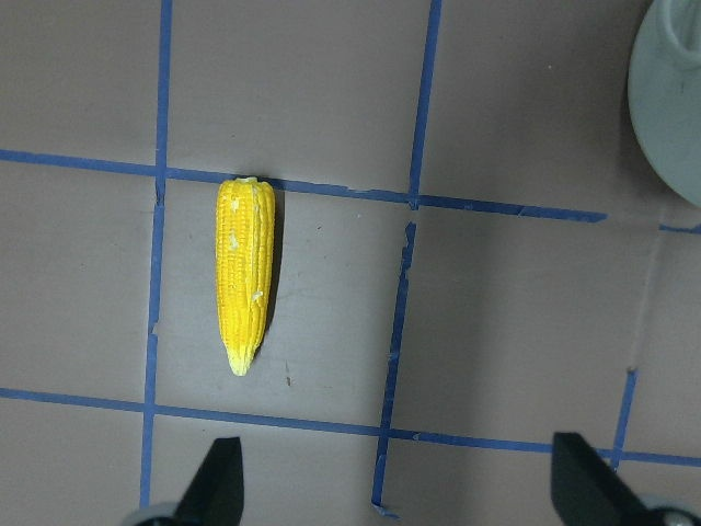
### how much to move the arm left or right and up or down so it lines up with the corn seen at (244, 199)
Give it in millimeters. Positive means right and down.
[-107, -84]

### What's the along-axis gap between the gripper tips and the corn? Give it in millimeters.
291

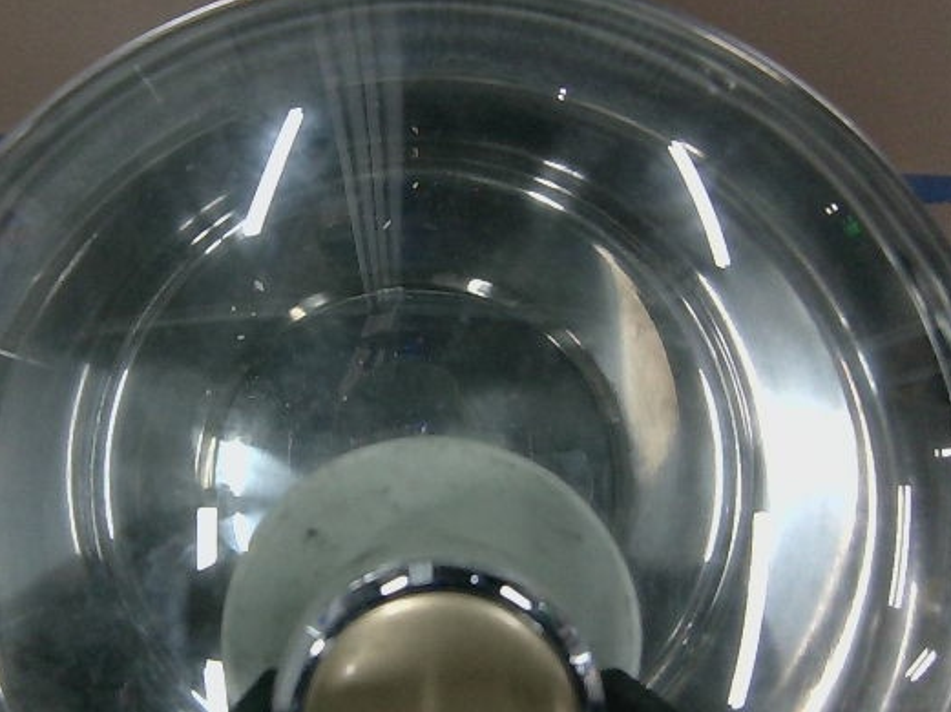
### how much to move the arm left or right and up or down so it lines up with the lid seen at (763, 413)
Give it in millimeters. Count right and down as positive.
[+88, -47]

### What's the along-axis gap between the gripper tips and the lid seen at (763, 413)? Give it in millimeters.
65

